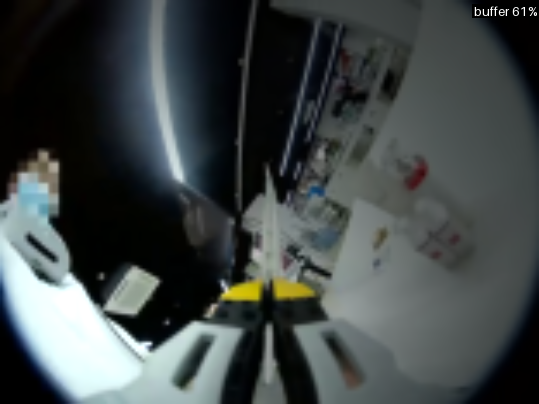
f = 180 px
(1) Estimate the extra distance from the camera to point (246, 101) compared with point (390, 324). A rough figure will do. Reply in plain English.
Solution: Subtracting the depth of point (390, 324) from that of point (246, 101) gives 2.6 m.
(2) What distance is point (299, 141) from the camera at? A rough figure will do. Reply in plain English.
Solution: Seen from the camera, point (299, 141) lies at a depth of 5.4 m.
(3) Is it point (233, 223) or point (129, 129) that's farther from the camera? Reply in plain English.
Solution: Looking at point (233, 223) and point (129, 129), the one further back is point (129, 129).
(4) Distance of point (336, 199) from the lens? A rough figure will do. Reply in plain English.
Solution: From the viewpoint of this photo, point (336, 199) is 3.0 m away.
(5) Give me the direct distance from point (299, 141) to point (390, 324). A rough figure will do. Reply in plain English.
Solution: Taking depth into account, point (299, 141) and point (390, 324) are 5.7 m apart.
